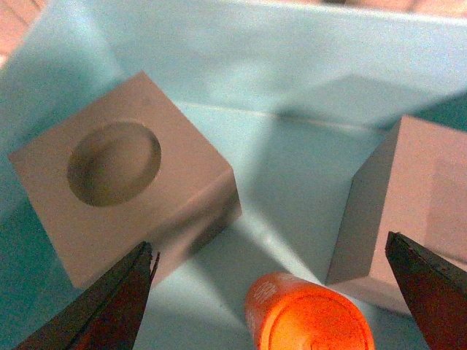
distance, fingertips to the orange cylinder at pixel [310, 317]: 4 centimeters
